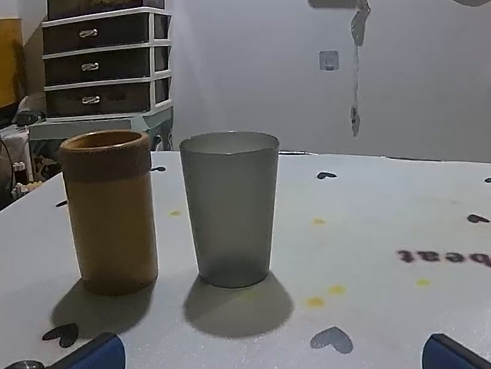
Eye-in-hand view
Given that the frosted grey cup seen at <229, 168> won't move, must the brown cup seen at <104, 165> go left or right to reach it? right
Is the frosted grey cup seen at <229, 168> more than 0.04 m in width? yes
